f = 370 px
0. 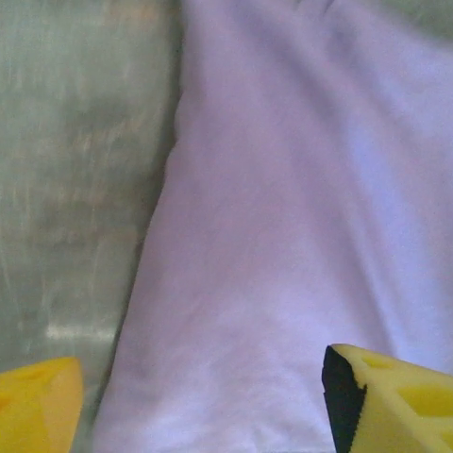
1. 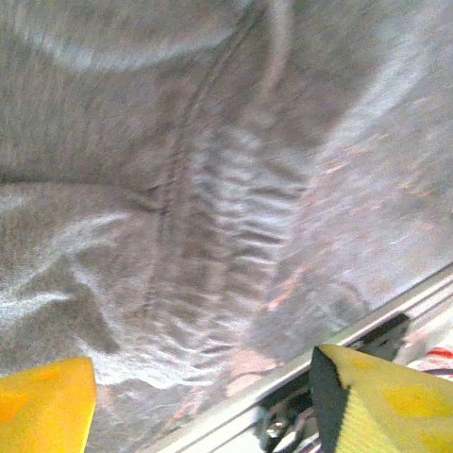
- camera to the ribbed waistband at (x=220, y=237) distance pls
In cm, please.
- That's 18.7 cm.
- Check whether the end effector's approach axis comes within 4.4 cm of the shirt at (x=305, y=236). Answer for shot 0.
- no
